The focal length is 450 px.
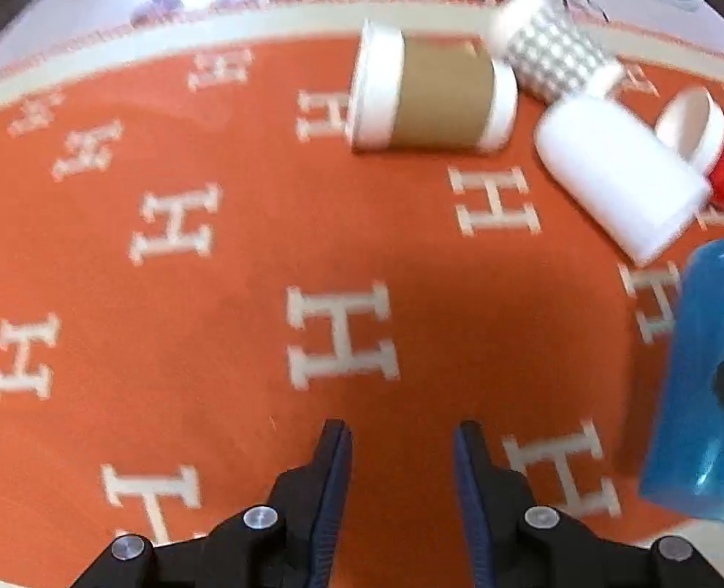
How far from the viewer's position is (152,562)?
0.214 ft

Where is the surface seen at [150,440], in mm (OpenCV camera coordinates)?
(-94, 62, 174)

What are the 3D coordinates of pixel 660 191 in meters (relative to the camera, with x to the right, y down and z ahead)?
(0.143, -0.052, 0.179)

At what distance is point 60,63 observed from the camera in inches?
12.85

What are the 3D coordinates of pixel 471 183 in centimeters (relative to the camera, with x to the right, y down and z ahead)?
(6.1, -6.2, 24.2)

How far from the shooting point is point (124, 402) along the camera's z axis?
18.1 centimetres

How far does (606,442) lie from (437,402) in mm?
81

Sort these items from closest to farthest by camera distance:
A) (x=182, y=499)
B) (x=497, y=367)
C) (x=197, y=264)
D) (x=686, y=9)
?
(x=182, y=499)
(x=497, y=367)
(x=197, y=264)
(x=686, y=9)

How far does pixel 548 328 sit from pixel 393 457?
0.095 metres

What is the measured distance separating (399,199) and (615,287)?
0.126m

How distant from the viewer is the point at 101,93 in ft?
0.958

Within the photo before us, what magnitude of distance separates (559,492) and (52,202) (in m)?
0.329

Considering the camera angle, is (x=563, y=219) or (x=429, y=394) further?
(x=563, y=219)

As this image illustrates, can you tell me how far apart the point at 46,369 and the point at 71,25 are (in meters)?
0.437

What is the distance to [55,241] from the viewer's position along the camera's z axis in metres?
0.224

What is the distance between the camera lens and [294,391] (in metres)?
0.186

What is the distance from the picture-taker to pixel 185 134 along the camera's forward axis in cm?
26.1

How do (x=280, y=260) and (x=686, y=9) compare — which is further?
(x=686, y=9)

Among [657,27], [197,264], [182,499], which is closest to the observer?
[182,499]

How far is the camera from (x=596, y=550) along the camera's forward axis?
0.204ft

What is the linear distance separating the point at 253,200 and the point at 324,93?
10.1 centimetres

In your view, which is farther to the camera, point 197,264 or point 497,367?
point 197,264

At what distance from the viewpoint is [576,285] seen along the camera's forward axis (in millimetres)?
212
